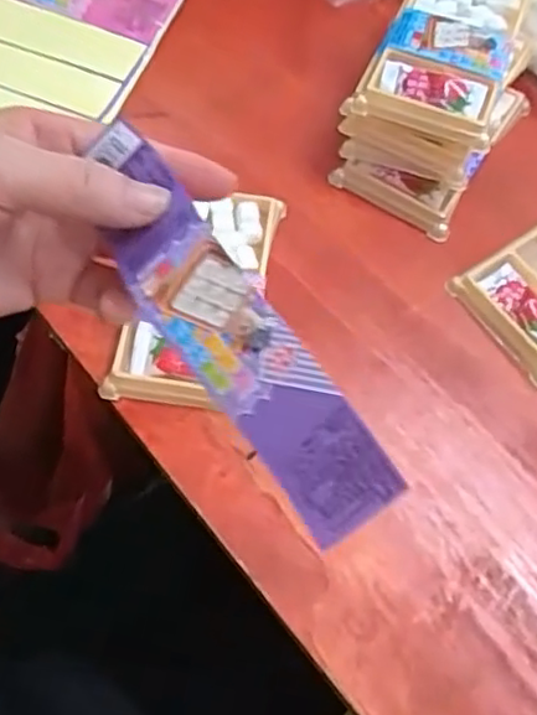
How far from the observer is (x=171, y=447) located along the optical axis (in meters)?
0.381

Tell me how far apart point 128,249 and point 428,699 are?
234 mm

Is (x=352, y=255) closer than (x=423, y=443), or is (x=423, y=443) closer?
(x=423, y=443)

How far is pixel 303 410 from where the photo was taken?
25.2 centimetres

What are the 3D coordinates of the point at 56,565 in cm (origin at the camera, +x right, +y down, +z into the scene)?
(-16.9, 16.3, 61.6)

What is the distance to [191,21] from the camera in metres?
0.525

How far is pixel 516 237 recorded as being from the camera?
0.439 metres

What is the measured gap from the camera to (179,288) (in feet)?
0.852

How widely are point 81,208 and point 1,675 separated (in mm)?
338

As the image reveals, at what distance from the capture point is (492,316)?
0.418 meters

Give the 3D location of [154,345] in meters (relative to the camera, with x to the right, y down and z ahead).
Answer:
(-0.059, -0.008, 0.390)

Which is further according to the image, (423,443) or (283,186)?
(283,186)

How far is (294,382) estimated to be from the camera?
0.829 ft

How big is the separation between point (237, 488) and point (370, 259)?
0.512 ft

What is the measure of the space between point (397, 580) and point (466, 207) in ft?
0.751

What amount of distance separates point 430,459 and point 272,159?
0.678ft

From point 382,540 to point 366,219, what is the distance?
0.633 ft

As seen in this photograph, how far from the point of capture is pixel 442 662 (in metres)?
0.348

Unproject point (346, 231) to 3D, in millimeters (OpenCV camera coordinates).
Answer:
(47, -78, 448)

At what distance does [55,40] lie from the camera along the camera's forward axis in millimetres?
491
